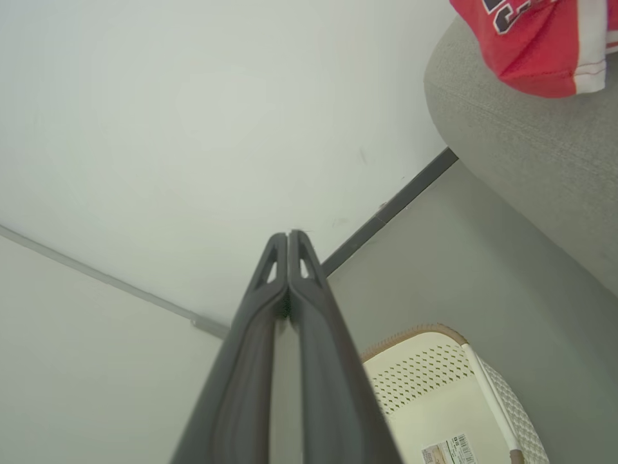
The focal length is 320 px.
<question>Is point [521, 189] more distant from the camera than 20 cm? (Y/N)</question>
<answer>Y</answer>
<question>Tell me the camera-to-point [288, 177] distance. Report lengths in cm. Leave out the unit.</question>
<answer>80.3</answer>
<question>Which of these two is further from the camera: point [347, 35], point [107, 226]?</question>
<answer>point [107, 226]</answer>
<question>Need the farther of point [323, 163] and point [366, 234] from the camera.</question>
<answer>point [366, 234]</answer>
